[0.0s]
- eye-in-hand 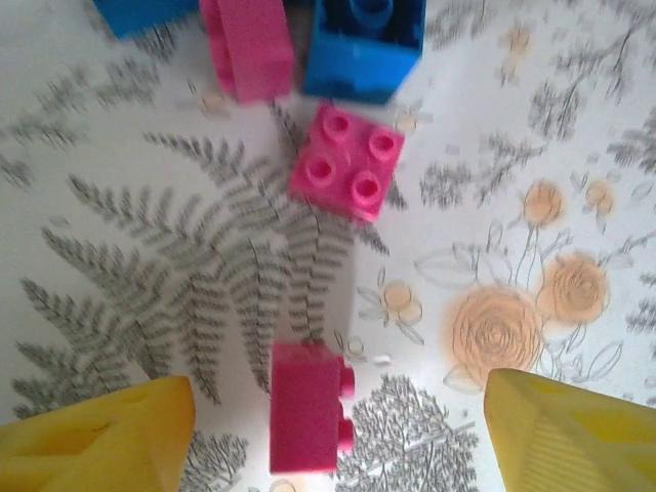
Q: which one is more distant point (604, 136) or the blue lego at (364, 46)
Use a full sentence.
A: Of point (604, 136) and the blue lego at (364, 46), the one with the larger depth is point (604, 136).
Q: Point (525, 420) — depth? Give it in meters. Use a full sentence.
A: From where the picture was taken, point (525, 420) is about 0.075 metres away.
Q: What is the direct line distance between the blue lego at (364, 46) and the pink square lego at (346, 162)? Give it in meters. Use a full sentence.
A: distance from the blue lego at (364, 46) to the pink square lego at (346, 162) is roughly 0.035 metres
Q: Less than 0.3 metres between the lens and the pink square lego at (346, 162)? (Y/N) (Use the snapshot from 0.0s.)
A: Y
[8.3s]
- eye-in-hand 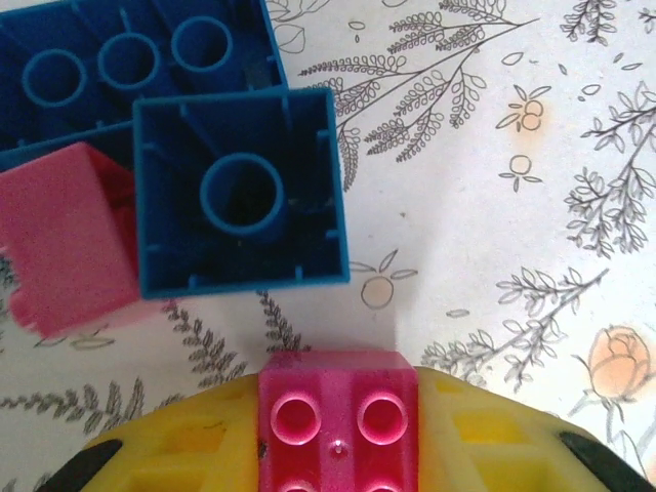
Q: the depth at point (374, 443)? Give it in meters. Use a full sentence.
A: From where the picture was taken, point (374, 443) is about 0.075 metres away.
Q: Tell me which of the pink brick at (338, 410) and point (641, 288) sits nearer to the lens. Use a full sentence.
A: Comparing the pink brick at (338, 410) and point (641, 288), the smaller distance from the camera belongs to the pink brick at (338, 410).
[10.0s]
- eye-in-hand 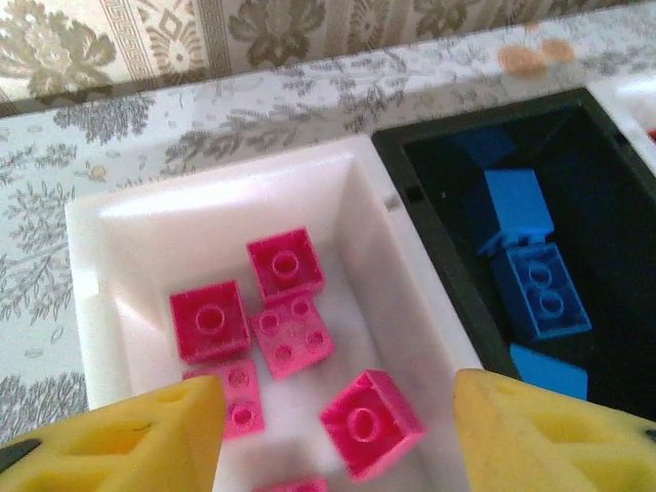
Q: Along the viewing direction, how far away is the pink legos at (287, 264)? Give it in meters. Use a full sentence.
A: The pink legos at (287, 264) has a depth from the camera of 0.202 metres.
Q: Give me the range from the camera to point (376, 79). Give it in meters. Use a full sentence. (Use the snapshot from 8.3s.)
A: The image puts point (376, 79) at a depth of 0.109 metres.
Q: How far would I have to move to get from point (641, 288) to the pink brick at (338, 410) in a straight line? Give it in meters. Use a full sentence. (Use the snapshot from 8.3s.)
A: Going straight from point (641, 288) to the pink brick at (338, 410) covers 0.088 metres.
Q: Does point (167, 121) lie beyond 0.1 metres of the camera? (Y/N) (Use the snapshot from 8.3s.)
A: N
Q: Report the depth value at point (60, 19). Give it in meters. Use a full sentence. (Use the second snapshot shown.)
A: The estimated depth of point (60, 19) from the camera is 0.086 metres.
